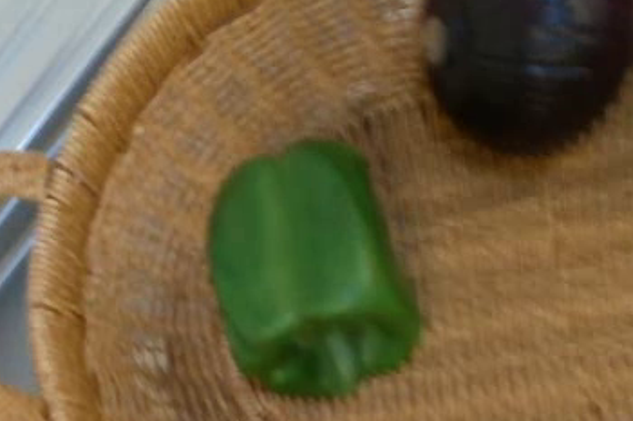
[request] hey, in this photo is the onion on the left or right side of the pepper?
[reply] right
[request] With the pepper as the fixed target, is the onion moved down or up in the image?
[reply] down
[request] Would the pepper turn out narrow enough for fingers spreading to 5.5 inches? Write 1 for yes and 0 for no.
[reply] 1
